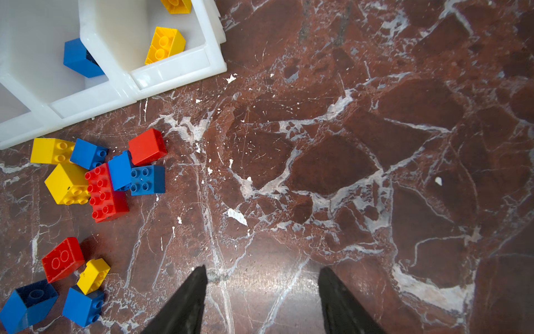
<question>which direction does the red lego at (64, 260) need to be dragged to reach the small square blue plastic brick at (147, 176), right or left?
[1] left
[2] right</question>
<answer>2</answer>
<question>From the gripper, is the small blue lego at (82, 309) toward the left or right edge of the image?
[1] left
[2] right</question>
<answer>1</answer>
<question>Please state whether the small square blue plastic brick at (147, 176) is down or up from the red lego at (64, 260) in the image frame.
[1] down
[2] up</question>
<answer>2</answer>
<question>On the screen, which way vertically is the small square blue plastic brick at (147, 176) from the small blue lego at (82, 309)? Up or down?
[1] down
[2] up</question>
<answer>2</answer>
